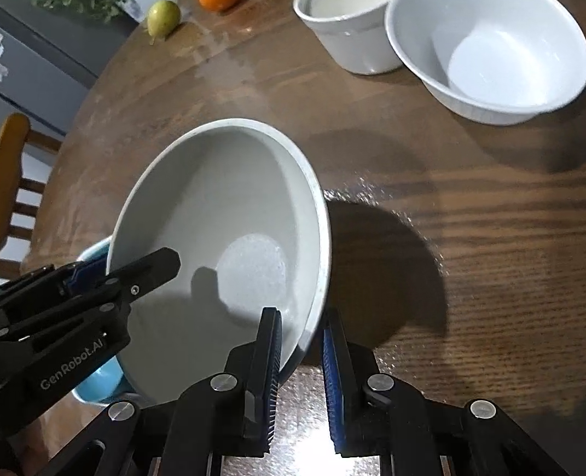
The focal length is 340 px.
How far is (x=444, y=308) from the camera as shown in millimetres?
154

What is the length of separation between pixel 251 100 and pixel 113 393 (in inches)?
10.23

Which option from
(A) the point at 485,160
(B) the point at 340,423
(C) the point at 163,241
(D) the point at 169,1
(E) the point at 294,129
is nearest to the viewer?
(B) the point at 340,423

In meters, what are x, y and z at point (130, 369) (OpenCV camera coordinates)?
(-0.082, 0.067, 0.148)

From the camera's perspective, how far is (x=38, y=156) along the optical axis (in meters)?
1.449

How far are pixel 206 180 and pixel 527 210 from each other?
0.574 feet

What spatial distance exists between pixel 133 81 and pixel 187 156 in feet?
1.296

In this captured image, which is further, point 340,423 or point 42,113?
point 42,113

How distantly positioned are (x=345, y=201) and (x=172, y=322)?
0.408ft

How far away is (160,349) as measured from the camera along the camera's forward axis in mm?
167

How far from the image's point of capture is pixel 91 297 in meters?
0.131

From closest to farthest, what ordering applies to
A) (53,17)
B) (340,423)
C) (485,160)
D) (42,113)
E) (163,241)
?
(340,423), (485,160), (163,241), (53,17), (42,113)

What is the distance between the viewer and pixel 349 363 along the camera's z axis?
8.5 cm

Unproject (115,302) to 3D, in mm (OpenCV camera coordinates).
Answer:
(-82, 30, 139)

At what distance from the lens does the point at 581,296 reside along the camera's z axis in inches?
4.66

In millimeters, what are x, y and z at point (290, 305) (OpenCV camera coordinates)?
(-1, 34, 166)

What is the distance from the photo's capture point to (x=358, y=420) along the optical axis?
0.069 metres

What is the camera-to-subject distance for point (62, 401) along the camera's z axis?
293mm

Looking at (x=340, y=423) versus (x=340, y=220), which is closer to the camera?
(x=340, y=423)

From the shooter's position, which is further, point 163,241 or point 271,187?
point 163,241

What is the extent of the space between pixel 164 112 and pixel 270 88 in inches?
5.98

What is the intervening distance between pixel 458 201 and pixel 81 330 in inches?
7.39

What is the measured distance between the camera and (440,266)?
0.161 m
